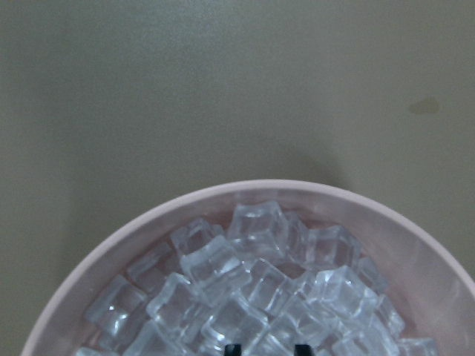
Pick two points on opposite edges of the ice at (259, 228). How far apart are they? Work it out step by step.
Real span ≈ 2.9 cm
Edges: (231, 221), (287, 235)
Span in the image = sqrt((287 - 231)^2 + (235 - 221)^2) = 58 px
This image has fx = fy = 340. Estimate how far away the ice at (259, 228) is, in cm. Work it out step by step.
Depth = focal length * real span / span in the image = 340 * 2.9 / 58 = 17.0 cm
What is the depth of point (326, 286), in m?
0.168
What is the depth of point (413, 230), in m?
0.138
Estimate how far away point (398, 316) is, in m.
0.185
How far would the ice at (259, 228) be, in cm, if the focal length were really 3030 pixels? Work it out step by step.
Depth = focal length * real span / span in the image = 3030 * 2.9 / 58 = 151.5 cm
